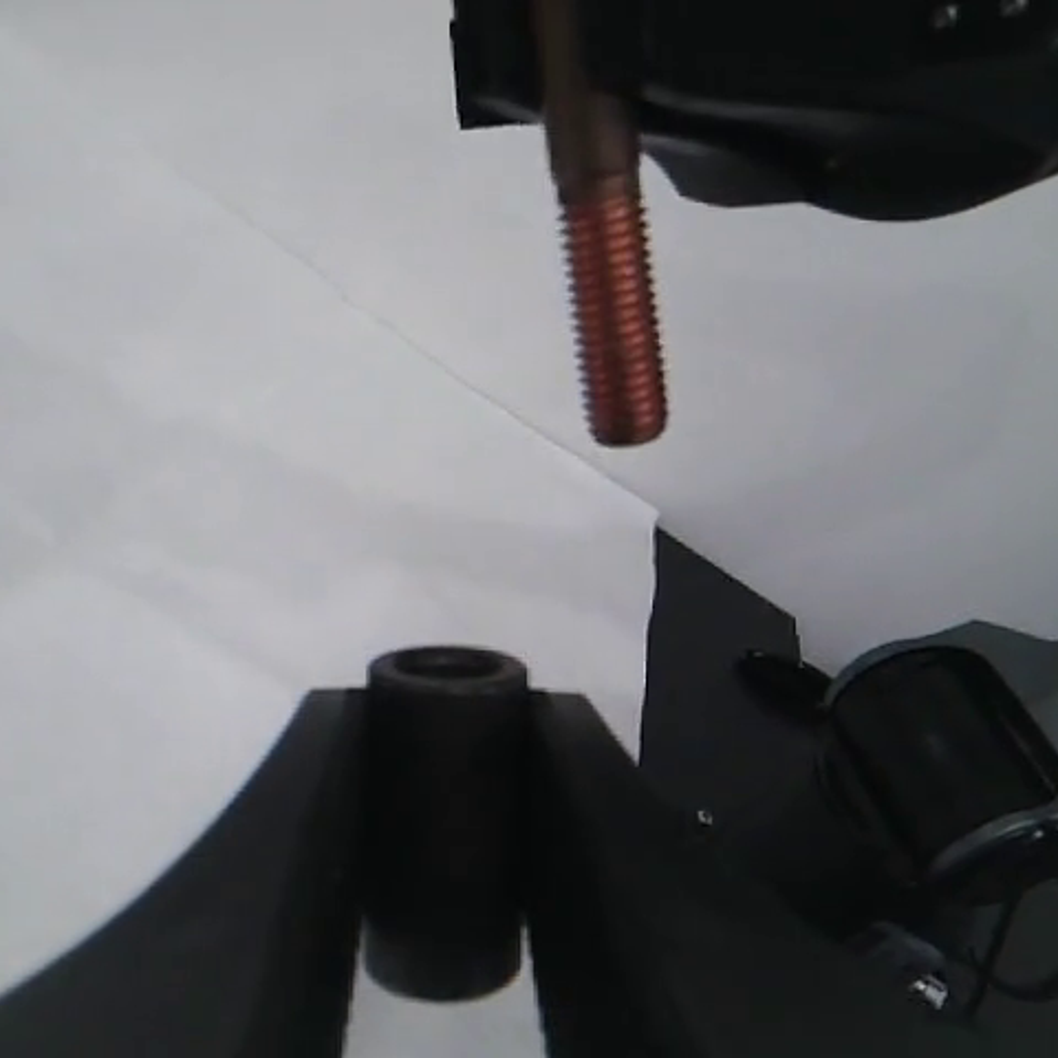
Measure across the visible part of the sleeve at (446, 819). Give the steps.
Real size ~ 3.5 cm
Opposite edges: (443, 1002), (449, 647)
Size in the image = sqrt((449 - 443)**2 + (1002 - 647)**2) = 355 px
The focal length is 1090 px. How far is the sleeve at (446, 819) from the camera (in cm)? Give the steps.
Depth = focal length * real size / size in the image = 1090 * 3.5 / 355 = 10.7 cm
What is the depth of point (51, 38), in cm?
71.0
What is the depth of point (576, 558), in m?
0.664
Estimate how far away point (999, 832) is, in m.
0.394
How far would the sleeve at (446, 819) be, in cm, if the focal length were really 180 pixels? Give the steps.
Depth = focal length * real size / size in the image = 180 * 3.5 / 355 = 1.8 cm
